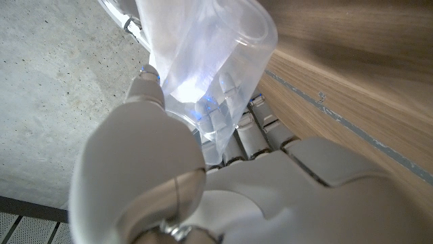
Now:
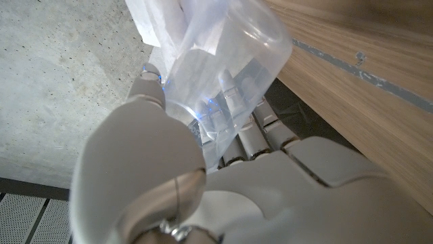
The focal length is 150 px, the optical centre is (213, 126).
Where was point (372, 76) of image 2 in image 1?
[332, 112]
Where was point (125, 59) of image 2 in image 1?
[122, 78]
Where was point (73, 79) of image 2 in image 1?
[68, 93]
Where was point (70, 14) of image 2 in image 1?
[74, 35]
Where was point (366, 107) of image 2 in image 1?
[333, 137]
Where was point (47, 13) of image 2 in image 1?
[51, 32]
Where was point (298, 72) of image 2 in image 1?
[279, 101]
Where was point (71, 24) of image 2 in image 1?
[73, 43]
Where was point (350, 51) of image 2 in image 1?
[314, 90]
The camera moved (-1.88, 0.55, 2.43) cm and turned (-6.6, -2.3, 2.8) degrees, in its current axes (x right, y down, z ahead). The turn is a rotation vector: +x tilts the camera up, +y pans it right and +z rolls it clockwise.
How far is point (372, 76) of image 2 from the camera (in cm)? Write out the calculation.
In image 1: (332, 112)
Lens distortion: small, but non-square pixels can throw off triangulation
Estimated depth ≈ 20.9 cm
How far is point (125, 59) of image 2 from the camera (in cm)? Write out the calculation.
In image 1: (122, 78)
Lens distortion: small, but non-square pixels can throw off triangulation
Estimated depth ≈ 71.3 cm
